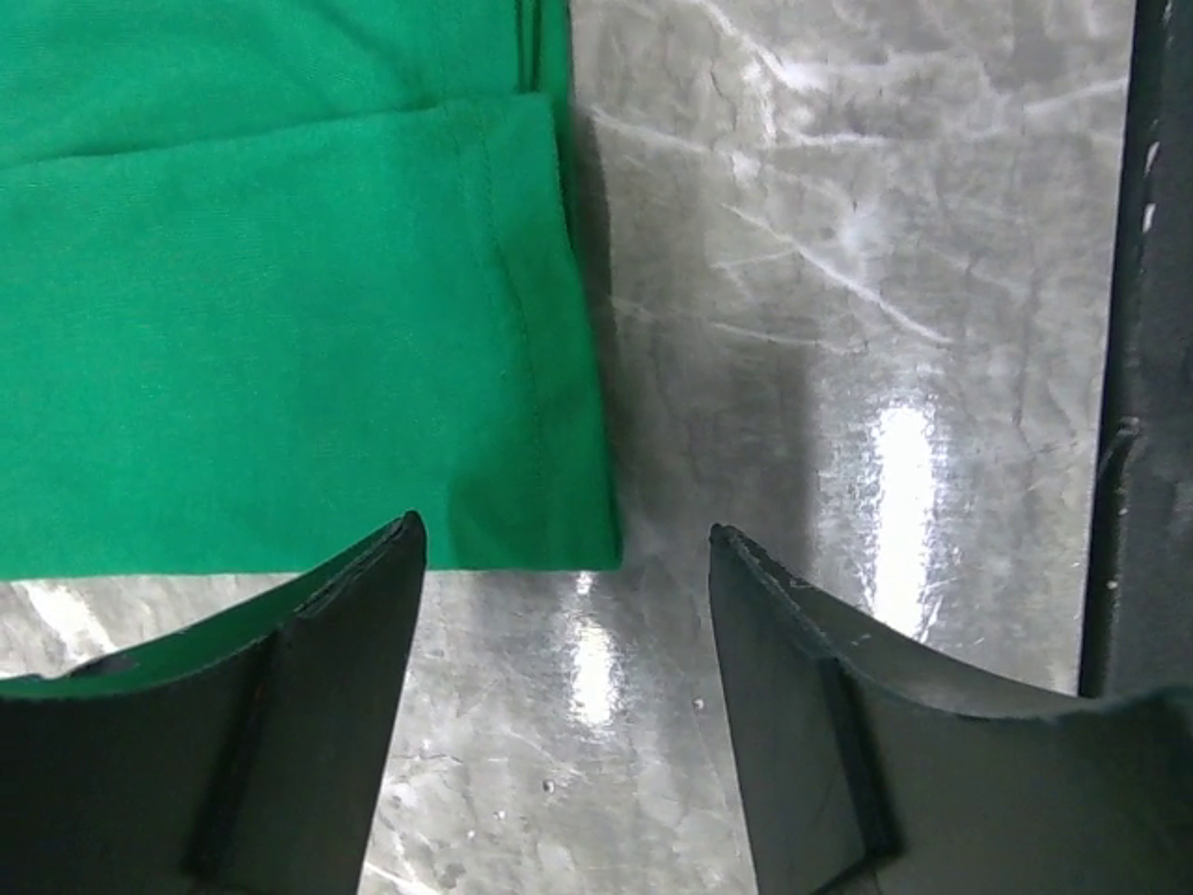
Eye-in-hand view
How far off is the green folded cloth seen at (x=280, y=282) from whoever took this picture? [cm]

17.1cm

